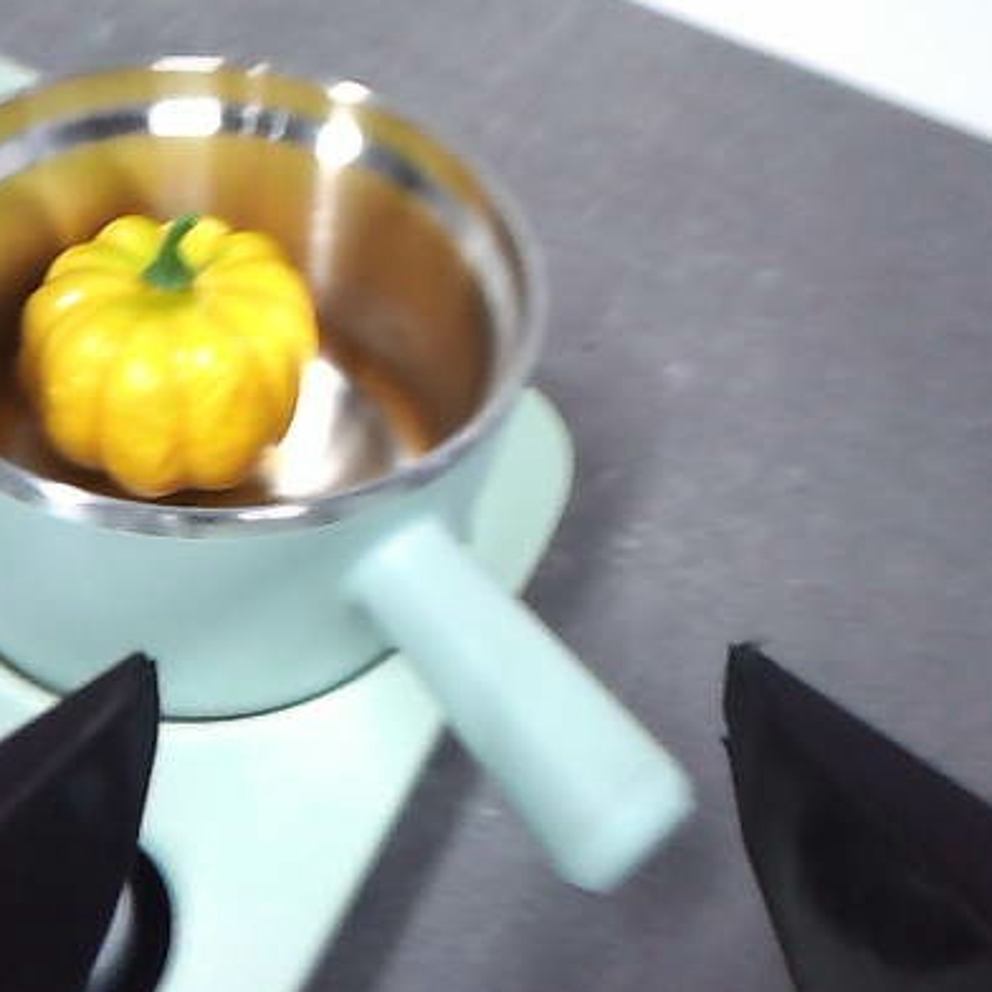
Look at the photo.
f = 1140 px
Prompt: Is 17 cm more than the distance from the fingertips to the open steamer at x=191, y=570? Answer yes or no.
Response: Yes.

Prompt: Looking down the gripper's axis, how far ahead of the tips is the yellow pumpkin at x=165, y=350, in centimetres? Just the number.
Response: 18.0

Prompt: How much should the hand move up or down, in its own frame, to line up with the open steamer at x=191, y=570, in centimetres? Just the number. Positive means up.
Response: -4.3

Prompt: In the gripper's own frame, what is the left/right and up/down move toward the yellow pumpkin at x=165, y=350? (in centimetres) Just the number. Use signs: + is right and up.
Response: -7.2, -2.0

